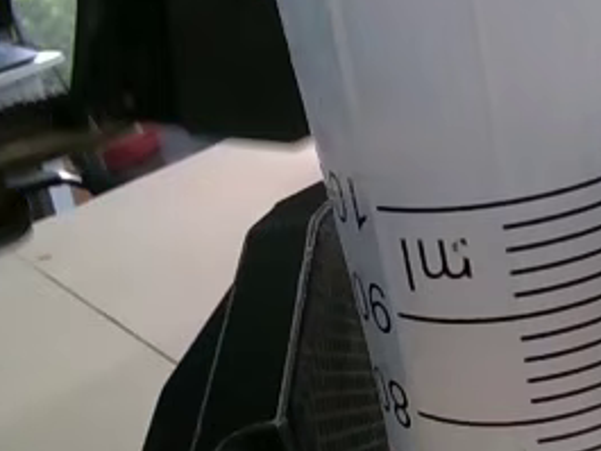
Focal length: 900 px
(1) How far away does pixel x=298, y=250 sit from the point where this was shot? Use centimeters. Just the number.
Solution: 8.6
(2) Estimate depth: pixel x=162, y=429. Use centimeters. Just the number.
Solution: 6.9
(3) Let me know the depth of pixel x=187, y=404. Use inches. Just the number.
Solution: 2.8
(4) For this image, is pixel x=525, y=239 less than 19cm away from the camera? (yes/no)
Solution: yes
